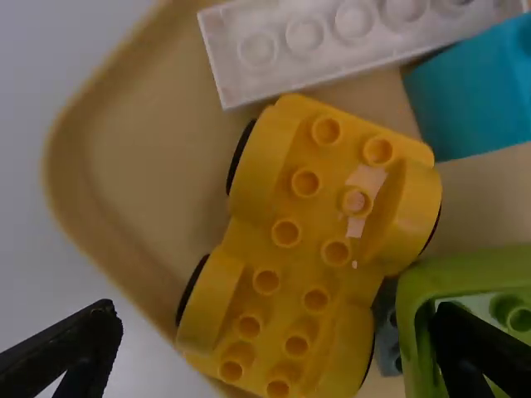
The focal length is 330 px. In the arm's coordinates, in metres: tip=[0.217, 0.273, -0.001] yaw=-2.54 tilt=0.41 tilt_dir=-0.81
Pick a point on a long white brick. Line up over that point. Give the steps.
Long white brick: at (356, 36)
Spot straight below the gripper: (276, 309)
Offset right in the picture ≈ 0.027 m
Offset up in the picture ≈ 0.087 m
Picture right, in the arm's axes = (cos(yaw), sin(yaw)) = (cos(-2.54), sin(-2.54)) = (-0.824, -0.566)
Picture up, in the arm's axes = (-sin(yaw), cos(yaw)) = (0.566, -0.824)
Move = offset right * picture right + offset up * picture up = 0.027 * (-0.824, -0.566) + 0.087 * (0.566, -0.824) = (0.027, -0.087) m
Target = tip + move = (0.217, 0.273) + (0.027, -0.087) = (0.244, 0.186) m
Length of the move = sqrt(0.027^2 + (-0.087)^2) = 0.091 m
Lined up to begin with (within 0.02 m)? 0.091 >= 0.02, so no
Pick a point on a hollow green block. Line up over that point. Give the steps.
Hollow green block: at (411, 332)
Spot straight below the gripper: (276, 309)
Offset right in the picture ≈ 0.037 m
Offset up in the picture ≈ 0.001 m
Picture right, in the arm's axes = (cos(yaw), sin(yaw)) = (cos(-2.54), sin(-2.54)) = (-0.824, -0.566)
Picture up, in the arm's axes = (-sin(yaw), cos(yaw)) = (0.566, -0.824)
Move = offset right * picture right + offset up * picture up = 0.037 * (-0.824, -0.566) + 0.001 * (0.566, -0.824) = (-0.030, -0.022) m
Target = tip + move = (0.217, 0.273) + (-0.030, -0.022) = (0.187, 0.251) m
Length of the move = sqrt((-0.030)^2 + (-0.022)^2) = 0.037 m
Lined up to begin with (within 0.02 m)? 0.037 >= 0.02, so no
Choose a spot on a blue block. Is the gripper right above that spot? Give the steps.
Blue block: at (470, 94)
Spot straight below the gripper: (276, 309)
Offset right in the picture ≈ 0.058 m
Offset up in the picture ≈ 0.066 m
Picture right, in the arm's axes = (cos(yaw), sin(yaw)) = (cos(-2.54), sin(-2.54)) = (-0.824, -0.566)
Picture up, in the arm's axes = (-sin(yaw), cos(yaw)) = (0.566, -0.824)
Move = offset right * picture right + offset up * picture up = 0.058 * (-0.824, -0.566) + 0.066 * (0.566, -0.824) = (-0.010, -0.087) m
Target = tip + move = (0.217, 0.273) + (-0.010, -0.087) = (0.207, 0.186) m
Length of the move = sqrt((-0.010)^2 + (-0.087)^2) = 0.088 m
Lined up (within 0.02 m)? 0.088 >= 0.02, so no
